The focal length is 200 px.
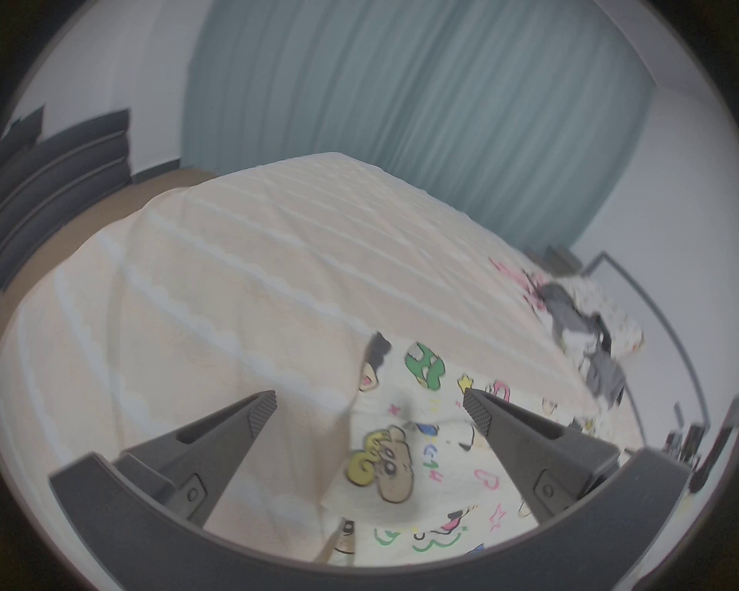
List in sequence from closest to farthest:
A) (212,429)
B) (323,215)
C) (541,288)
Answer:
(212,429)
(323,215)
(541,288)

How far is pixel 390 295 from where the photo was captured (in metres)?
0.245

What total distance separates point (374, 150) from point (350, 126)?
21.6cm

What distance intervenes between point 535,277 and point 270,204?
2.662 feet

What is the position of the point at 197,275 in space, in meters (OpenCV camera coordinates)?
(-0.161, -0.019, 0.152)

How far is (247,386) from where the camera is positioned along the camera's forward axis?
4.55 inches

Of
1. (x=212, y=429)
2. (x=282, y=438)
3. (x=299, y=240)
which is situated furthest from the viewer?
(x=299, y=240)

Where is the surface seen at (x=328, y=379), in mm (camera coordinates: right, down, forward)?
(-30, 64, 144)

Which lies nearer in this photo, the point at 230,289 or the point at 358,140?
the point at 230,289

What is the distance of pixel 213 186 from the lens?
27.3cm

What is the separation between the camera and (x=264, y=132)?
100.1cm

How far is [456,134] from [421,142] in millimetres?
228

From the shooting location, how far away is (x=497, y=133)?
887mm

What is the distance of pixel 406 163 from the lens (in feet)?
3.617

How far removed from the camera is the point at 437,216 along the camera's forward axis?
662 mm

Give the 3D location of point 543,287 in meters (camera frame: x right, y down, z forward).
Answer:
(0.552, -0.027, 0.505)

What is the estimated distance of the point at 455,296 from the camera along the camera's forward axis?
0.310 meters

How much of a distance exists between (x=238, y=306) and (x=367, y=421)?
0.450 ft

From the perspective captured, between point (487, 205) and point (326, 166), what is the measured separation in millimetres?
1184

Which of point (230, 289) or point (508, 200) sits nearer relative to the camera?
point (230, 289)

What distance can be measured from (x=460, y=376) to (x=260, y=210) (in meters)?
0.343

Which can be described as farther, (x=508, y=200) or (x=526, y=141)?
(x=508, y=200)

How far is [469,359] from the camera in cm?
22.0
